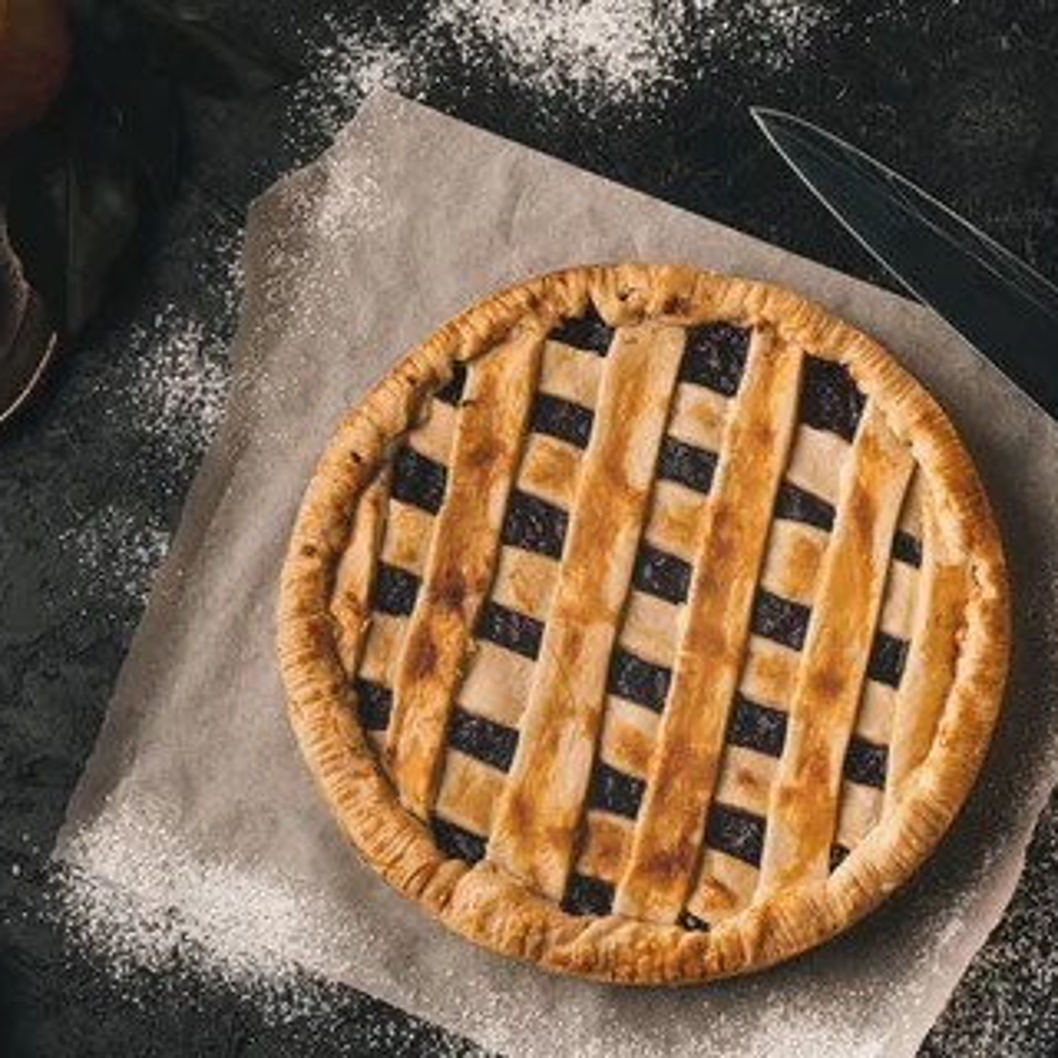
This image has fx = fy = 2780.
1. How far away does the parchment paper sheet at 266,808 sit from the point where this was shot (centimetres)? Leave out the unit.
89.6
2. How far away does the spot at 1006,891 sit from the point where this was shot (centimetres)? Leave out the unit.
87.8
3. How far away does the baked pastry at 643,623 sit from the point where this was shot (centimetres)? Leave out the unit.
87.5
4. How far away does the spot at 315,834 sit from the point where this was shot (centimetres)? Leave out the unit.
89.4
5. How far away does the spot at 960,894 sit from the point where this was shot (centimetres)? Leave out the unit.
88.0
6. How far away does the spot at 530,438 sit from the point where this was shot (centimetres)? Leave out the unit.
88.1
